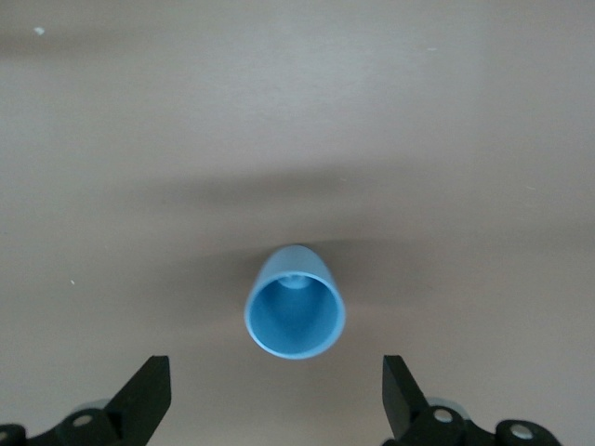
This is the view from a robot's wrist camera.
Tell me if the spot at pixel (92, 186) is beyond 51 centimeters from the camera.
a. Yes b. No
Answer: b
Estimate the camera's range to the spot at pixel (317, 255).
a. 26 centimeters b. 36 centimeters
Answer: b
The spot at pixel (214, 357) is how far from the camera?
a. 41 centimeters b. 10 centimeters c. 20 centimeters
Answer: a
